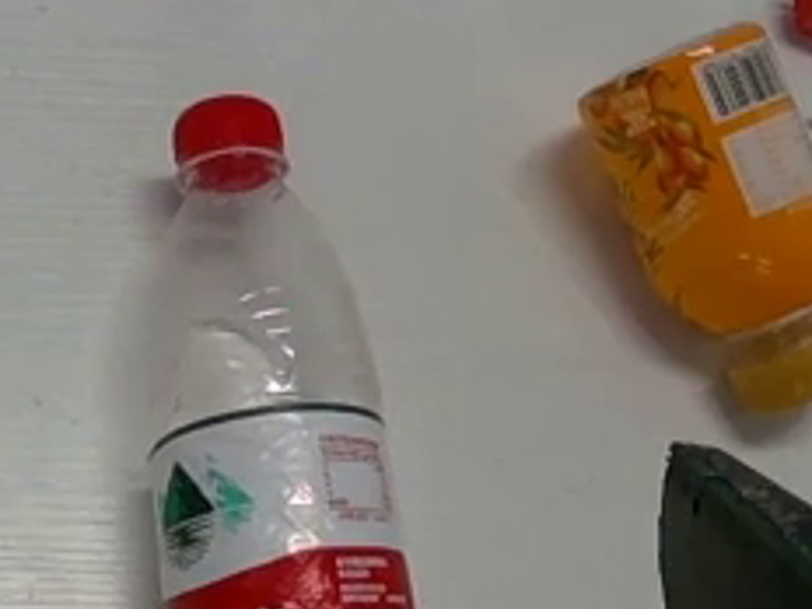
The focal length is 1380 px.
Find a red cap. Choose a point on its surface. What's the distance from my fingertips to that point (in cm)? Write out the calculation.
Where the fingertips would meet: at (274, 469), depth: about 14.9 cm
Red cap: at (236, 134), depth: about 38.9 cm
Ahead = object depth - fingertip depth = 38.9 - 14.9 = 24.0 cm
Right of the fingertips: about -1.9 cm
Down from the fingertips: about -6.7 cm
Total distance = sqrt(ahead^2 + right^2 + down^2) = sqrt(24.0^2 + (-1.9)^2 + (-6.7)^2) = 25.0 cm
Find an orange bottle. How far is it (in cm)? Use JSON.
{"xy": [705, 145], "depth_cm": 41.2}
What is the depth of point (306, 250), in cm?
38.5
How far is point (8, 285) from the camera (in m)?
0.398
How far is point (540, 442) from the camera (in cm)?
42.8
